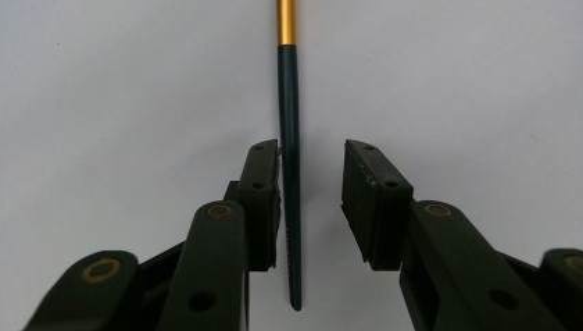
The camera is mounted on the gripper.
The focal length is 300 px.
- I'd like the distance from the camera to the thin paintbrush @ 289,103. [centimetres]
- 12 cm.
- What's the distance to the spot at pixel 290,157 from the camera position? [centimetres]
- 12 cm.
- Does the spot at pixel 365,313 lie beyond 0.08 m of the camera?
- Yep.
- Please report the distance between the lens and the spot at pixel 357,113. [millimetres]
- 122 mm.
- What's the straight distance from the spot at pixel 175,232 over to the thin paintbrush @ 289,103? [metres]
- 0.08 m.
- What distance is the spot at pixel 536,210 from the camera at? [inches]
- 5 in.
